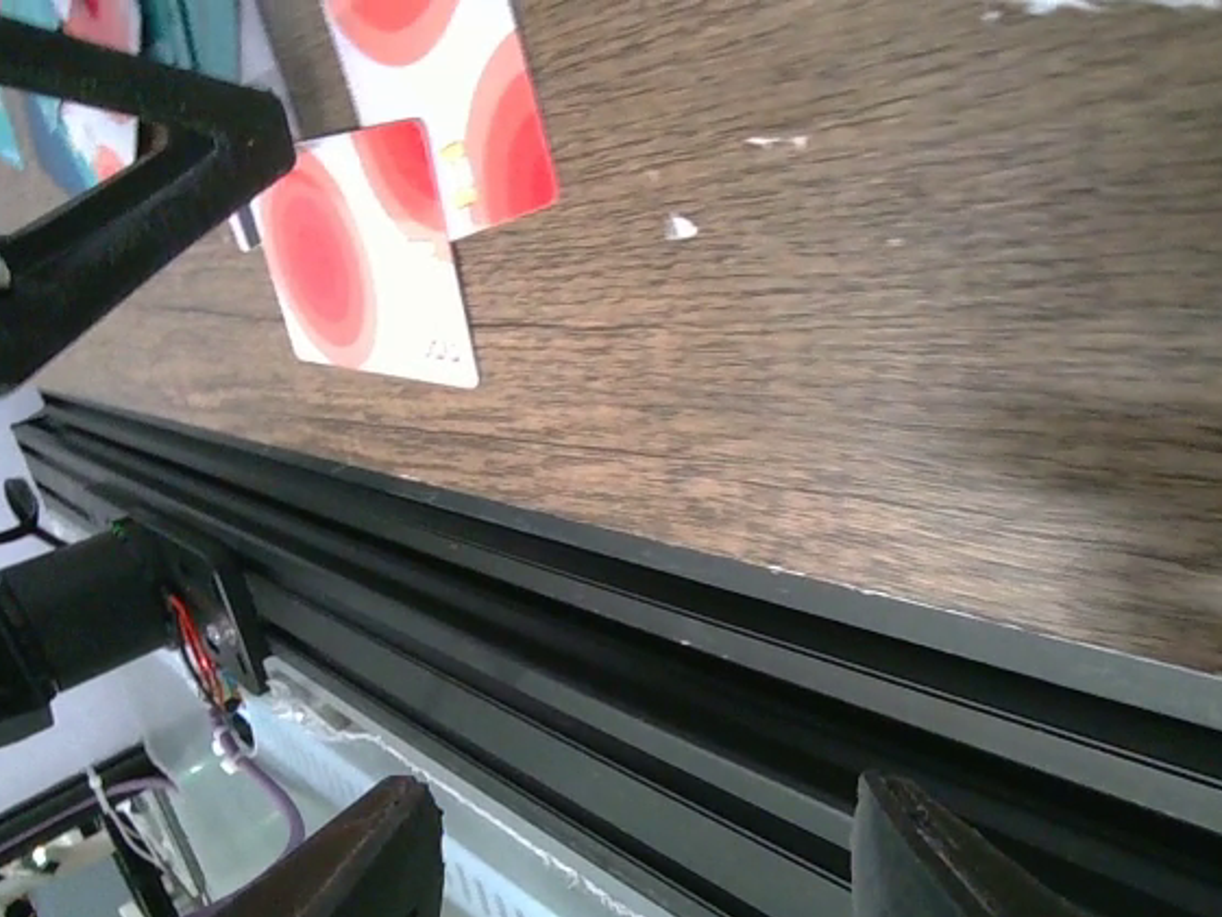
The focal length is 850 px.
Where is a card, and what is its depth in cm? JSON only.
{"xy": [360, 260], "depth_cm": 19.7}
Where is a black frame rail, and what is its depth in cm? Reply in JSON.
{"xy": [685, 708], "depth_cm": 18.2}
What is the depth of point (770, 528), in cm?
14.2
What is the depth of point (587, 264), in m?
0.148
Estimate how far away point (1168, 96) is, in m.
0.084
